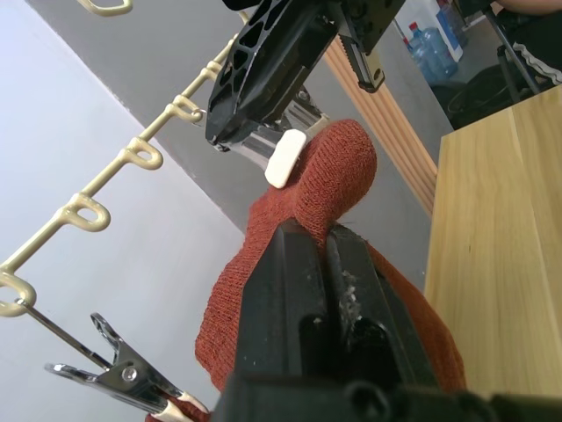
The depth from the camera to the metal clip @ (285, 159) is 122 mm.
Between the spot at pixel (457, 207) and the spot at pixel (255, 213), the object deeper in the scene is the spot at pixel (457, 207).
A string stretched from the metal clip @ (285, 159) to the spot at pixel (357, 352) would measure 76 mm.
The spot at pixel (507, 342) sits 262 mm from the camera.
